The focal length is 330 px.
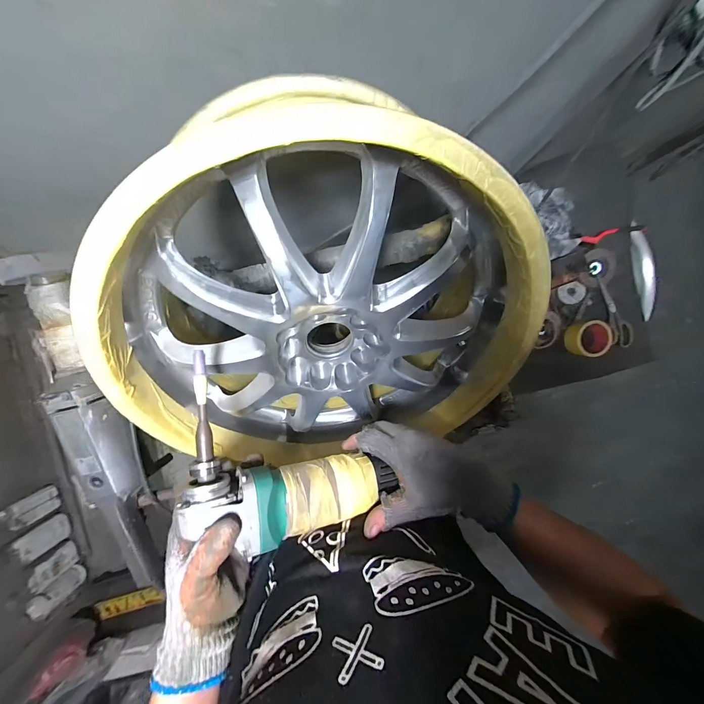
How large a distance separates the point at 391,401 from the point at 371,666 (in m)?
0.362

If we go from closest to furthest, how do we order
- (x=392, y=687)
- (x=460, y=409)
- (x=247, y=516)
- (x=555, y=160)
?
1. (x=392, y=687)
2. (x=247, y=516)
3. (x=460, y=409)
4. (x=555, y=160)

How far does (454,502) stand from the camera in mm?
335

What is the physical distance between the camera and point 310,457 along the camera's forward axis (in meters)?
0.519

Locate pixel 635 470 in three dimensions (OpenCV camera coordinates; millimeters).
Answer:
(997, 415, 1164)

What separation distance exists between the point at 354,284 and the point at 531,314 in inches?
7.62

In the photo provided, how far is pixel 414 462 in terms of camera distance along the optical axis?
344 mm

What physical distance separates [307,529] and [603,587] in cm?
28.2

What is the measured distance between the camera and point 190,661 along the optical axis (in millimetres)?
277

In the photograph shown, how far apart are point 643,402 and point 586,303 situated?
1.845ft

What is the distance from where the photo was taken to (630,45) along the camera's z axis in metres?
0.441

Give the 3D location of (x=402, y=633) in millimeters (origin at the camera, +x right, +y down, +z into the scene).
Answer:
(33, 185, 218)

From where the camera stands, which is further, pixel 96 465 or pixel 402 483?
pixel 96 465

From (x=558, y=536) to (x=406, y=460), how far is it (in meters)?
0.169

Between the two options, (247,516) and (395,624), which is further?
(247,516)

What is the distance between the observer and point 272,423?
531 millimetres

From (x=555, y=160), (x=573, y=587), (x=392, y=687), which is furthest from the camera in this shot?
(x=555, y=160)

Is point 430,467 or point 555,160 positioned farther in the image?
point 555,160

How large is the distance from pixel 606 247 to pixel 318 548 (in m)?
0.859

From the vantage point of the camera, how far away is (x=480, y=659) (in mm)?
194

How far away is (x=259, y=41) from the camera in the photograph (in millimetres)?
365

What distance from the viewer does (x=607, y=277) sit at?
2.531ft

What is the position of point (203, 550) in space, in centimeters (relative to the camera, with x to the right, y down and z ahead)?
(-11.8, 15.7, 26.2)
